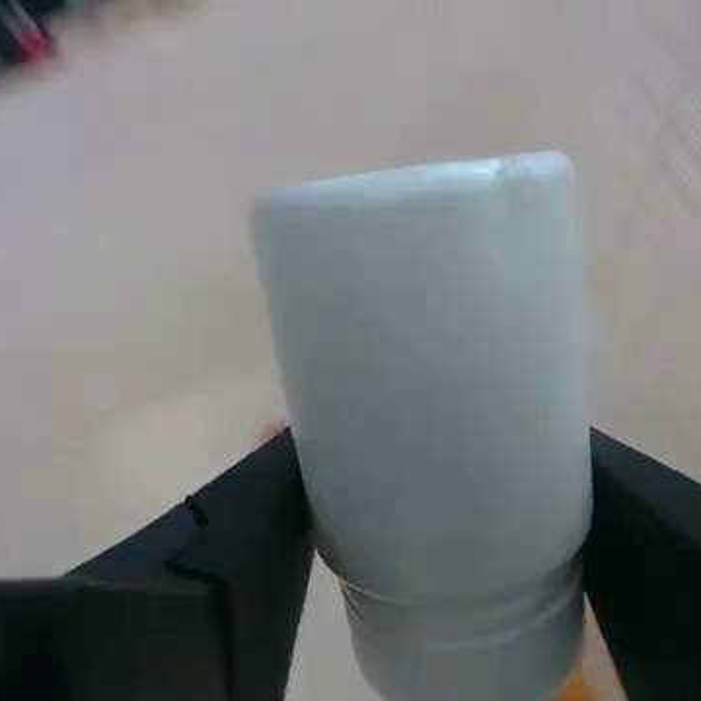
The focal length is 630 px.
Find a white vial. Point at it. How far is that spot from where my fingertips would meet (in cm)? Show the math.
Where the fingertips would meet: pixel (454, 460), depth ≈ 10.9 cm
White vial: pixel (433, 370), depth ≈ 7.4 cm
Ahead = object depth - fingertip depth = 7.4 - 10.9 = -3.5 cm
Right of the fingertips ≈ -0.6 cm
Down from the fingertips ≈ -1.6 cm
Distance = sqrt(ahead^2 + right^2 + down^2) = sqrt((-3.5)^2 + (-0.6)^2 + (-1.6)^2) = 3.9 cm
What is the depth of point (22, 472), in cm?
26.0
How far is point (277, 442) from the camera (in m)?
0.093
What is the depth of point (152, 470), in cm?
29.6
